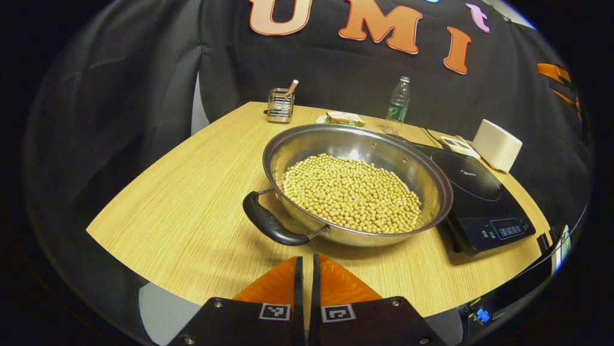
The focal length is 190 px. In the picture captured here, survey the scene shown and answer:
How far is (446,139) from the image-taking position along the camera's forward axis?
0.600 metres

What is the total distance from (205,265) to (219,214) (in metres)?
0.087

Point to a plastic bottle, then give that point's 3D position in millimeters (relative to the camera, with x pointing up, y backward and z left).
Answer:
(399, 101), at (256, -516, -296)

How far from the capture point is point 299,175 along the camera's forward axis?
0.980ft

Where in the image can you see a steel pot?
(400, 162)

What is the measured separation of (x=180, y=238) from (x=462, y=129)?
1.199 metres

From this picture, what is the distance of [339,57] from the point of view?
661 millimetres

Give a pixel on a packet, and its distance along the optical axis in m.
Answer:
[344,119], 0.512 m

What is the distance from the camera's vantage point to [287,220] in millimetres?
236

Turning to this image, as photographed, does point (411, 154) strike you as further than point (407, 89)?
No

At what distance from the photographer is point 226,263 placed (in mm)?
172

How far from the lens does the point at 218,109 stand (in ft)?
2.759

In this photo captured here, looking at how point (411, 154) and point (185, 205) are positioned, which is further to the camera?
point (411, 154)

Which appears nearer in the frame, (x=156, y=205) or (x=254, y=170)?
(x=156, y=205)

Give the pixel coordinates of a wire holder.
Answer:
(280,104)

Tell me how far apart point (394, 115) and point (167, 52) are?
94.5 centimetres

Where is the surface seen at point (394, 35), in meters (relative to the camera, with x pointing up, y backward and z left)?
(0.655, -0.533, -0.377)

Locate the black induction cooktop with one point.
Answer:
(480, 195)

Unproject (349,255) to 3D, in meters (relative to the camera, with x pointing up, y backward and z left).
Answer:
(-0.110, -0.201, -0.050)

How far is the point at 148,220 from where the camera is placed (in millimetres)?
193

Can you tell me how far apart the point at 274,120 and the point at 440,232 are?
0.519 metres

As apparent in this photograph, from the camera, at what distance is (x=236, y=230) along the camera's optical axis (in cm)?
21.4

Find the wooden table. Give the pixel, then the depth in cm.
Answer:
[187,198], 24.7 cm
